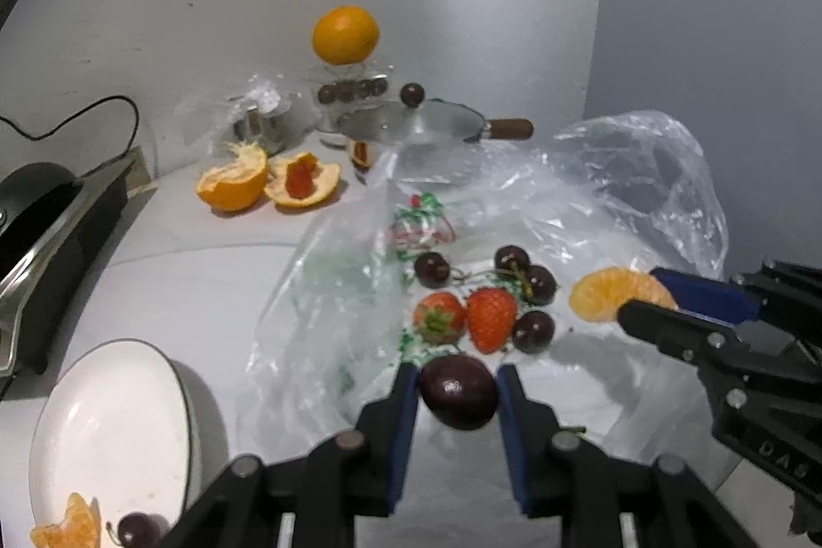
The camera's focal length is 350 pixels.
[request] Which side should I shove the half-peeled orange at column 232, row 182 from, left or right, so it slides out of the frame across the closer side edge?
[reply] Right
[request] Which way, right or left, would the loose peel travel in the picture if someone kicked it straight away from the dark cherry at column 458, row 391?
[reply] Left
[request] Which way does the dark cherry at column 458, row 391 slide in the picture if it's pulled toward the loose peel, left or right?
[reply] Left
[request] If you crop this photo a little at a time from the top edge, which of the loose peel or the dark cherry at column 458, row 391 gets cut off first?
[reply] The loose peel
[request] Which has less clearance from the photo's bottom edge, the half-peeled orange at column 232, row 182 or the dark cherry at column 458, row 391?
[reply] The dark cherry
